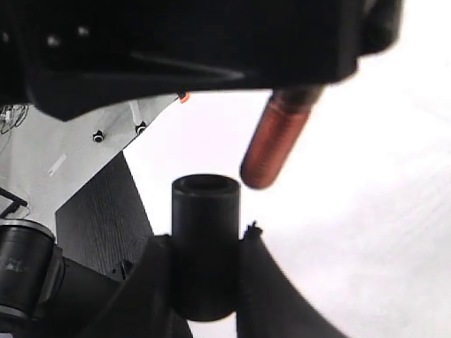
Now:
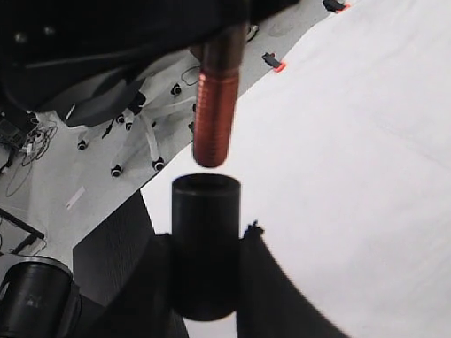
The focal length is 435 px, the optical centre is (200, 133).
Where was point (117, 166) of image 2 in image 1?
[99, 132]
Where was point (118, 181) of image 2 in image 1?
[100, 147]
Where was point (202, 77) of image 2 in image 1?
moved
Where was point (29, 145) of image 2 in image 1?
[8, 112]
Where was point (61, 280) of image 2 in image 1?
[43, 243]
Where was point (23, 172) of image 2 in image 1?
[2, 139]
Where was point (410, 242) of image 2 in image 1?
[399, 194]
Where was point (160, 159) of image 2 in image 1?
[143, 124]
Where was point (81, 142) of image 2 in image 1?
hidden
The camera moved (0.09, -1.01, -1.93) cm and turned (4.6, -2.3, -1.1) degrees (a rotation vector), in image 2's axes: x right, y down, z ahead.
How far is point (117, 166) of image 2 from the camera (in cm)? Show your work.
Same point in image 1: (99, 132)
Lens distortion: small
Without the rotation = (99, 132) rotated by (-4.6, 2.3, 1.1) degrees = (117, 165)
Parallax in y = 165 - 166 = -1 px, too small to triangulate
Estimated depth ≈ 254.6 cm
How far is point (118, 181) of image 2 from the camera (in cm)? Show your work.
Same point in image 1: (100, 147)
Lens distortion: small
Without the rotation = (100, 147) rotated by (-4.6, 2.3, 1.1) degrees = (117, 180)
Parallax in x = 117 - 118 = -1 px, too small to triangulate
Estimated depth ≈ 247.0 cm
